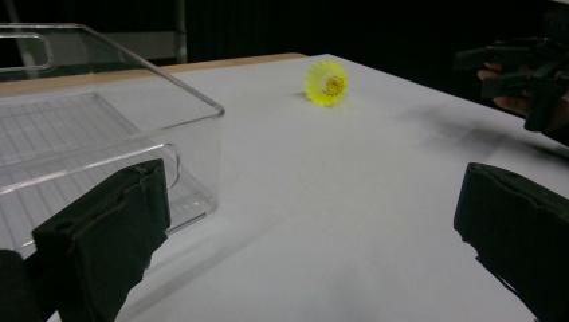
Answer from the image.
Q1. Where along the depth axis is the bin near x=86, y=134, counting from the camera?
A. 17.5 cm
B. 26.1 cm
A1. B. 26.1 cm

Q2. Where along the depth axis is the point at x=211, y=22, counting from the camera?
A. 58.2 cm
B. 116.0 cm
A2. B. 116.0 cm

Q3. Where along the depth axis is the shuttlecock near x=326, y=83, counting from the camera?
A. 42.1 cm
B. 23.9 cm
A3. A. 42.1 cm

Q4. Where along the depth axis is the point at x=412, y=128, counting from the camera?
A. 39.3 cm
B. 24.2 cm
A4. A. 39.3 cm

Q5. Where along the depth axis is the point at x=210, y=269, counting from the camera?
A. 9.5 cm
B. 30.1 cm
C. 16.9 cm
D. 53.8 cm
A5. C. 16.9 cm

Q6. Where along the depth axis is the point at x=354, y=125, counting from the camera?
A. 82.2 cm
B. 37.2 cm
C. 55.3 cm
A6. B. 37.2 cm

